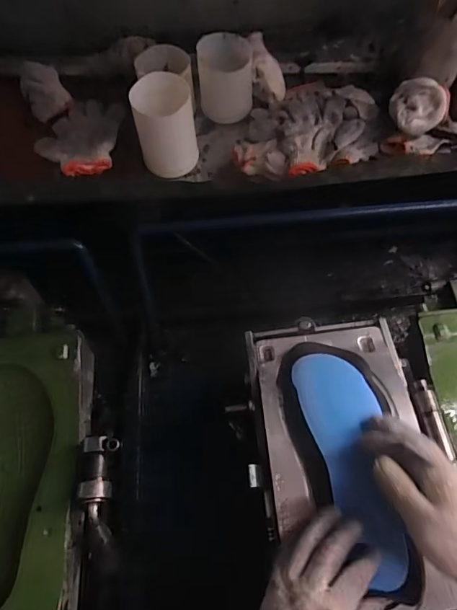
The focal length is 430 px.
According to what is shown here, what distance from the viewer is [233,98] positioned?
70.3 centimetres

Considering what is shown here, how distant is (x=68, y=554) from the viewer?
44.6 cm

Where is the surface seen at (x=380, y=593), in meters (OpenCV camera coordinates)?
(0.137, 0.259, 0.385)

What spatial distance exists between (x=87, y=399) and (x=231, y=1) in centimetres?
77.2

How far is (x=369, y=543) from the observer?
1.297 feet

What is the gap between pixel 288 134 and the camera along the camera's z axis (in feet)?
2.20

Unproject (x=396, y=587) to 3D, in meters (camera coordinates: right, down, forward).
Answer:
(0.152, 0.256, 0.389)

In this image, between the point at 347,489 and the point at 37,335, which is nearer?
the point at 347,489

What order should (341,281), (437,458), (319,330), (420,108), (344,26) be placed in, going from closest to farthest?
(437,458), (319,330), (420,108), (344,26), (341,281)

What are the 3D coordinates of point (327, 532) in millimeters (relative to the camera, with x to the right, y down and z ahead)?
(92, 210, 397)

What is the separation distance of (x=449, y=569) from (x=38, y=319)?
536 mm

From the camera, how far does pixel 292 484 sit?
459mm

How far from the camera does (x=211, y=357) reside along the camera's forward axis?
73.9cm

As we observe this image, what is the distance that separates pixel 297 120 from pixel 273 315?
0.33m

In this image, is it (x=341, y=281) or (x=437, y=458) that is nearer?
(x=437, y=458)

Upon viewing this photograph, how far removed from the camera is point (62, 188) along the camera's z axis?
2.187 ft

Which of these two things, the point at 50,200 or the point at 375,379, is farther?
the point at 50,200

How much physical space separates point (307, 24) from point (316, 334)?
672 mm

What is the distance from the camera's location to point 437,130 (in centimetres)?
66.9

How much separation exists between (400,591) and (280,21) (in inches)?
37.50

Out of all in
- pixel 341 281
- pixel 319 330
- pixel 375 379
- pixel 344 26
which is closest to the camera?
pixel 375 379

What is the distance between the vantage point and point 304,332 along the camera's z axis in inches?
23.08

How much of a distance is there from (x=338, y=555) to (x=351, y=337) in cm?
26.4
